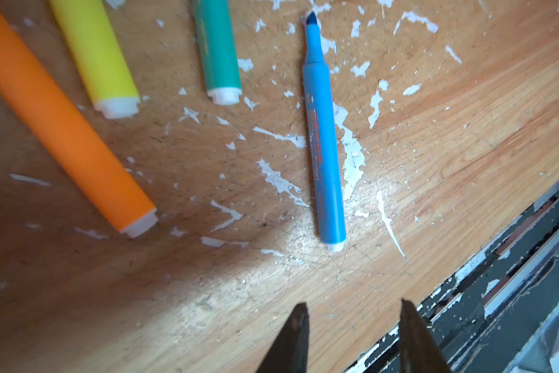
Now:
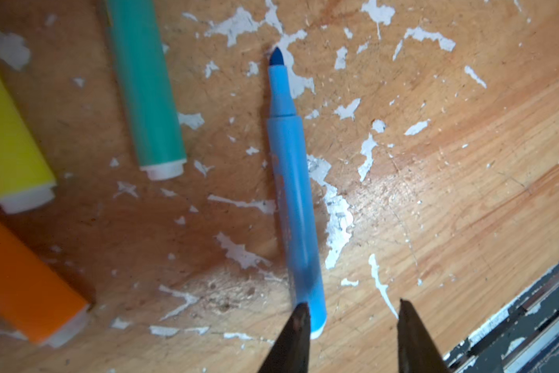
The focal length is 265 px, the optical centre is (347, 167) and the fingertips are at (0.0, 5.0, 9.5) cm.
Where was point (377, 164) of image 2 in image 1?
[383, 115]
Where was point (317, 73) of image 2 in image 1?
[338, 37]
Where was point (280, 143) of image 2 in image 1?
[314, 84]
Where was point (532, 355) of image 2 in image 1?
[505, 296]
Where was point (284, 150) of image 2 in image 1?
[317, 90]
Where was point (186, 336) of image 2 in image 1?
[230, 249]
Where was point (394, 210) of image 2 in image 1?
[395, 155]
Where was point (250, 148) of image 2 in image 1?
[287, 91]
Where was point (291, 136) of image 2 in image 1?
[322, 79]
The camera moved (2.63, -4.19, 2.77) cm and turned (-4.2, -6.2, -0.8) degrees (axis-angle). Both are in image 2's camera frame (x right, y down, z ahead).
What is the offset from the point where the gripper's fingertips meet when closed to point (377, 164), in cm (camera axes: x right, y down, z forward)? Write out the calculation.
In image 1: (383, 115)
Lens distortion: small
Without the rotation = (383, 115) rotated by (4.2, 6.2, 0.8) degrees = (415, 94)
Shift in y = 94 − 164 = -70 px
Pixels from centre = 94 − 167 = -73 px
Depth = (focal length × move down − pixels from centre × move ahead) ÷ shift = (265 × (-4.19) − (-73) × 2.77) ÷ (-70) = (-1110.35 − (-202.21)) ÷ (-70) = -908.14 ÷ (-70) = 13.0 cm
Right of the camera = (x − centre x) × depth ÷ focal length = (377 − 347) × 13.0 ÷ 265 = 1.5 cm
Down from the camera = (y − centre y) × depth ÷ focal length = (164 − 167) × 13.0 ÷ 265 = -0.1 cm
From the fingertips = (right, down, depth) − fingertips = (1.5, -0.1, 13.0) − (0.0, 5.0, 9.5) = (1.5, -5.1, 3.5) cm
Is that point where the fingertips would close? no
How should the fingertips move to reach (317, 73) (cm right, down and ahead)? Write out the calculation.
In image 1: (338, 37)
Lens distortion: small, but non-square pixels can throw off triangulation
Depth by eye ≈ 12.2 cm
Right of the camera ≈ -1.4 cm
Down from the camera ≈ -4.1 cm
From the fingertips = (right, down, depth) − fingertips = (-1.4, -4.1, 12.2) − (0.0, 5.0, 9.5) = (-1.4, -9.1, 2.7) cm
Is that point where the fingertips would close? no
